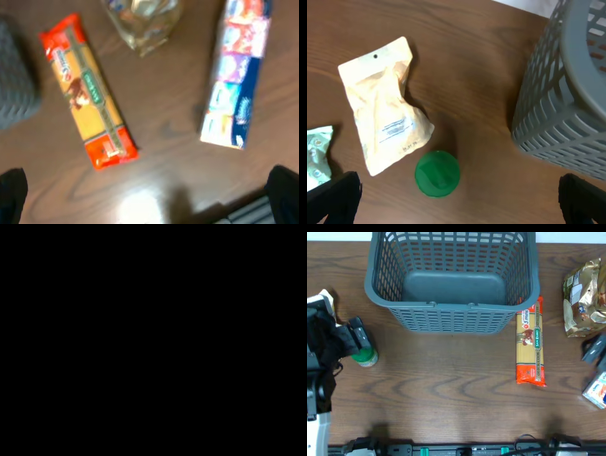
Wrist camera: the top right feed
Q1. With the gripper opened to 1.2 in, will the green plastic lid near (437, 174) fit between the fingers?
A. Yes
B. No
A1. B. No

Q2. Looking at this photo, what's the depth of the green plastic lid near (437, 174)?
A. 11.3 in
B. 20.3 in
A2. A. 11.3 in

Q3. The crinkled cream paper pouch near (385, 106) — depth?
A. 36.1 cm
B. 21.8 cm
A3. A. 36.1 cm

